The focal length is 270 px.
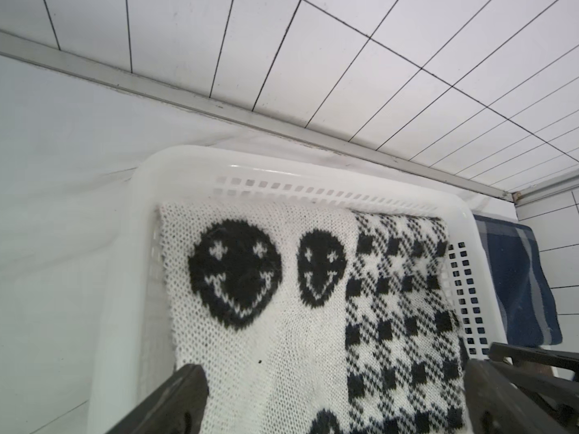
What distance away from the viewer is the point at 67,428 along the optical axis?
8.15 inches

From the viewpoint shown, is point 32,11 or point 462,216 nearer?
point 32,11

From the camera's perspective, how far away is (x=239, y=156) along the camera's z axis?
205 millimetres

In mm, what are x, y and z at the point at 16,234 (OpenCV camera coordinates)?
(-200, 12, 225)

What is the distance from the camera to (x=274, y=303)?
21.6 cm

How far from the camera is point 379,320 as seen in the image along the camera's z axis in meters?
0.270

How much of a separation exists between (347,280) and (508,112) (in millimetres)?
345

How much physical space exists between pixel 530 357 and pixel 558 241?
1.649 ft

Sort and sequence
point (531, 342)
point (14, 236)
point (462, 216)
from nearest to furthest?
point (14, 236)
point (462, 216)
point (531, 342)

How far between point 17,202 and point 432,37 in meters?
0.386

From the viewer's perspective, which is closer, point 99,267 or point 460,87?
point 99,267

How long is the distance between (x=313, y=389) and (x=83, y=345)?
0.588 feet

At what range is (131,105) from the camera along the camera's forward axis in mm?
290

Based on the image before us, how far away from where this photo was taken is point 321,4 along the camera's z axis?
0.757 ft

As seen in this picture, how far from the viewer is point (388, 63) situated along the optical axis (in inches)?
11.40

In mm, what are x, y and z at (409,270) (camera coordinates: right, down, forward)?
(136, 56, 294)

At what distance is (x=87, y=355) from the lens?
22.2 cm

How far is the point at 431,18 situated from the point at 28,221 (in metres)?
0.375

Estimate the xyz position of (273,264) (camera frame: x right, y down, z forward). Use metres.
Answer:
(-0.011, 0.035, 0.218)

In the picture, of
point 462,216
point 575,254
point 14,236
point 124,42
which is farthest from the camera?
point 575,254

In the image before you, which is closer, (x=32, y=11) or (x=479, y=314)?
(x=32, y=11)

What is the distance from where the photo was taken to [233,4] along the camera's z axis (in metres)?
0.231

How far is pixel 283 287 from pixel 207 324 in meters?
0.063
